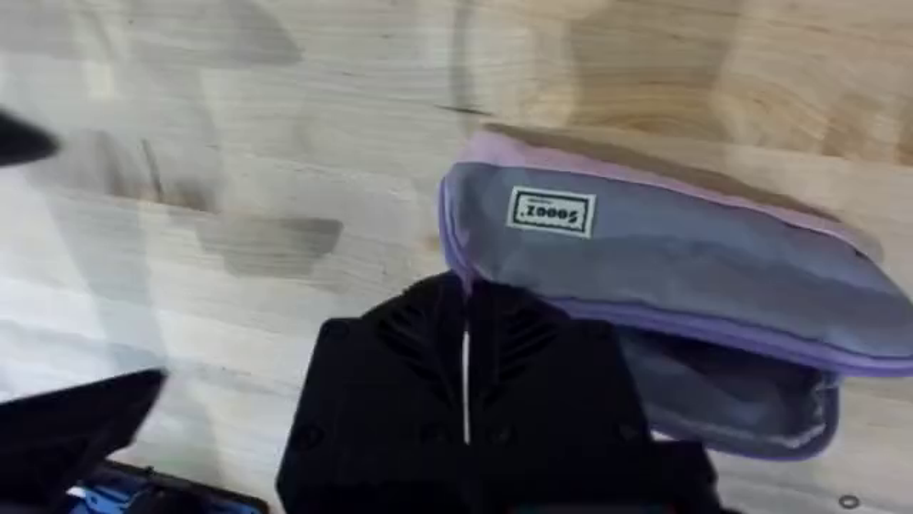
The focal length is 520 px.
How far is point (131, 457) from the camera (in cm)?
50.0
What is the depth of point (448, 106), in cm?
29.1
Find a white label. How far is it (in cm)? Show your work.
Position in the image: (547, 209)
Endpoints: (510, 205), (592, 216)
Size in the image = √((592 − 510)² + (216 − 205)²) = 83 px
Actual size ≈ 3.8 cm
Depth = focal length × actual size ÷ size in the image = 520 × 3.8 ÷ 83 = 23.8 cm
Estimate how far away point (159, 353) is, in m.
0.428
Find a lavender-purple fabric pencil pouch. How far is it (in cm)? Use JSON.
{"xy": [736, 284], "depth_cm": 22.1}
